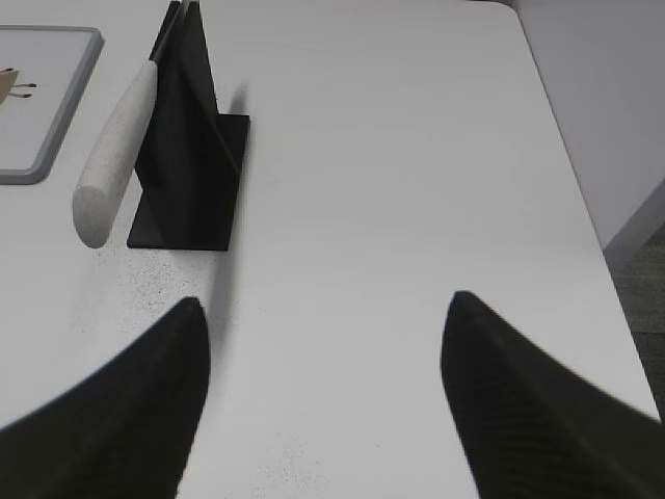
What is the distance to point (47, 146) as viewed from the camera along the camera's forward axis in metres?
0.454

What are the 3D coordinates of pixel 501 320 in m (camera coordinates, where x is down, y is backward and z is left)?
(0.018, -0.104, -0.034)

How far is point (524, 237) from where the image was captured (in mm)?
422

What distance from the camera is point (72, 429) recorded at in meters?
0.070

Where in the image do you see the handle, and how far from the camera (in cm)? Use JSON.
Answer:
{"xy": [116, 156], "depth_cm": 25.9}

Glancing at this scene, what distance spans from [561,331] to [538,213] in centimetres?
10.8

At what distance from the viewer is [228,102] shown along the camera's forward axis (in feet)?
1.661

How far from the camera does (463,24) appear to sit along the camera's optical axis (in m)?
0.595

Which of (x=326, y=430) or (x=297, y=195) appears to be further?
(x=297, y=195)

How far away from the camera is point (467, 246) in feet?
1.362

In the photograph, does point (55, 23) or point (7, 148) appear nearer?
point (7, 148)

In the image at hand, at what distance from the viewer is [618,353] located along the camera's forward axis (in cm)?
36.7

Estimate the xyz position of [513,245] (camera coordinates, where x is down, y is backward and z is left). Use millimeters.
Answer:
(13, -417, -146)

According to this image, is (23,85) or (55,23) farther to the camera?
(55,23)

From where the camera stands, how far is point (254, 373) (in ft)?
1.141

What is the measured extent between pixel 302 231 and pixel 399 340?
119 millimetres

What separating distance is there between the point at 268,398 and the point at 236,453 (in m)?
0.038

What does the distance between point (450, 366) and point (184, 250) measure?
32.2 centimetres
